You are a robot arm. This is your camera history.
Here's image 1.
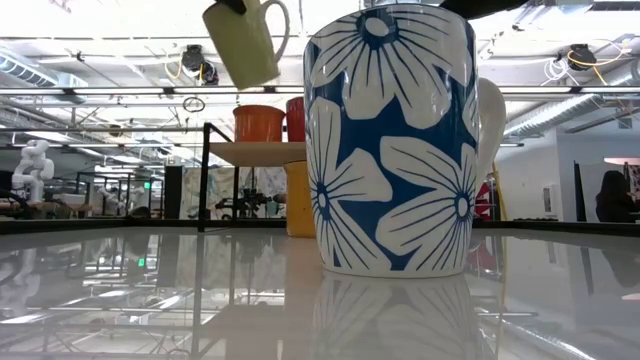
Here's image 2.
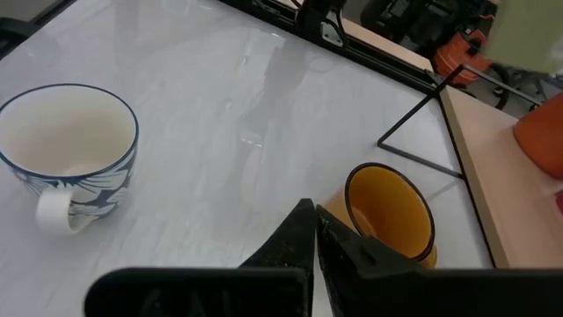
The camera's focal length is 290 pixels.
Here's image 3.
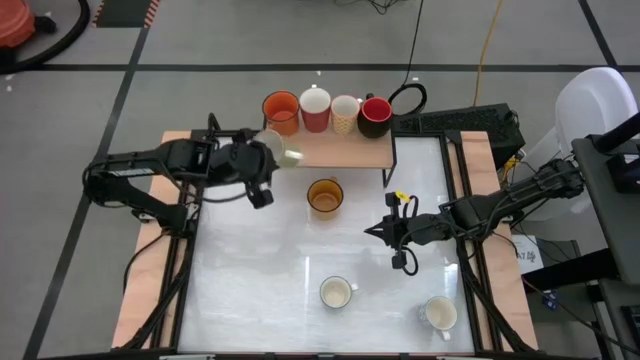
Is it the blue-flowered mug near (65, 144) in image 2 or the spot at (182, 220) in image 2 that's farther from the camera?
the spot at (182, 220) in image 2

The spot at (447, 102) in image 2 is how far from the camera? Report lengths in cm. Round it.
37cm

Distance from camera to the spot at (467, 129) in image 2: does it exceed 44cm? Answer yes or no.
no

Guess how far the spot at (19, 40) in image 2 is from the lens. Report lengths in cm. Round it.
35cm

